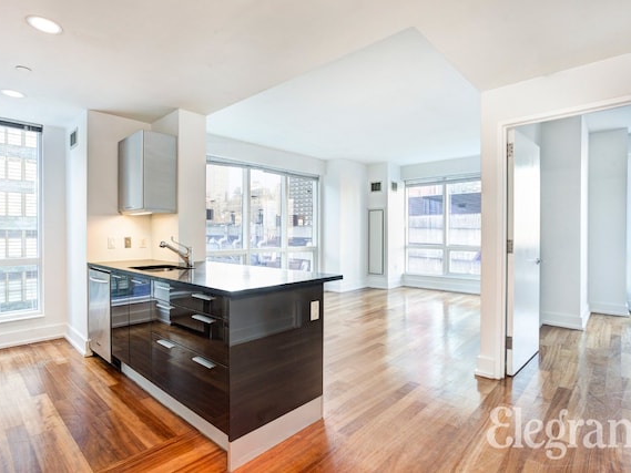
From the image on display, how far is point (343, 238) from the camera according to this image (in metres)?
7.12

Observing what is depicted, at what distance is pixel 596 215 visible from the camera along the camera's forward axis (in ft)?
17.0

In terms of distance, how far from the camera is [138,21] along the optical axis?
198cm

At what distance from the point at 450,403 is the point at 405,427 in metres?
0.50

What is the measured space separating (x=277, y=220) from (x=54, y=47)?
179 inches

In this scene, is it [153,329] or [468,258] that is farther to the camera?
[468,258]

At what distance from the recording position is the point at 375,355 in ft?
11.4

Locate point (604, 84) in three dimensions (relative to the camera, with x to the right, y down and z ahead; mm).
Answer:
(1946, -1024, 2454)

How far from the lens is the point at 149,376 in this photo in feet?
8.09

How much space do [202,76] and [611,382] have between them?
13.2 feet

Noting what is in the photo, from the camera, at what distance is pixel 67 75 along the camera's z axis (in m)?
2.64

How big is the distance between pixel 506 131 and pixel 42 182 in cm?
472

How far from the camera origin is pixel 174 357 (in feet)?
7.14

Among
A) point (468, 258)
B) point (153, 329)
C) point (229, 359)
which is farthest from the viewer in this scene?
point (468, 258)

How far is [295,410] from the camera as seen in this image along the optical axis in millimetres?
2104

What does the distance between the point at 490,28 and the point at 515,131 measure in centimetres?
113

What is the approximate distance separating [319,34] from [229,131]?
3233 mm

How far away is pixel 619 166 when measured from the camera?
16.5ft

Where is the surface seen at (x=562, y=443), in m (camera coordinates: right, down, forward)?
(1.40, 1.18, 2.06)

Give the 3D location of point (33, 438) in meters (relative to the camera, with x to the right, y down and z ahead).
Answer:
(-1.68, 1.20, 2.04)

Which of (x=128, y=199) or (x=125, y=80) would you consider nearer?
(x=125, y=80)

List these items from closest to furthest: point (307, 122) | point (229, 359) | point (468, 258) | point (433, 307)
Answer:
point (229, 359) < point (307, 122) < point (433, 307) < point (468, 258)
